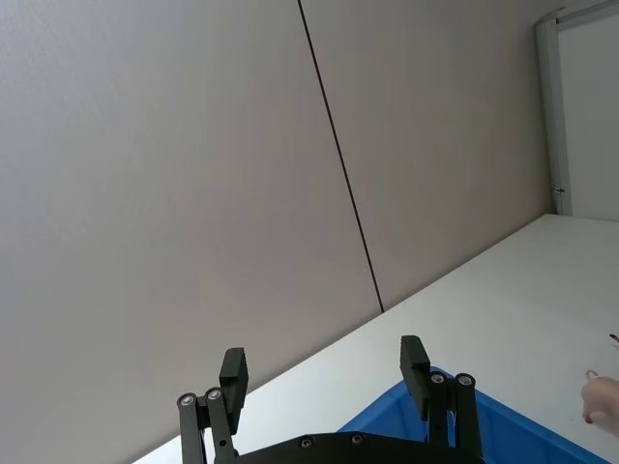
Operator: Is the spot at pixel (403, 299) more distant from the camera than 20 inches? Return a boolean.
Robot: true
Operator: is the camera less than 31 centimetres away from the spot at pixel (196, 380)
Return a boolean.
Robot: false
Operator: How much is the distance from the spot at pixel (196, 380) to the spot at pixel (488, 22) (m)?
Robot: ~0.715 metres
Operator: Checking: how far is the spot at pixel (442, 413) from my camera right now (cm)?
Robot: ~14.5 centimetres
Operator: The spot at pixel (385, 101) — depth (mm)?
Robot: ~564 millimetres
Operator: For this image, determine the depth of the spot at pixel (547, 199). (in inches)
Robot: ~30.7 inches
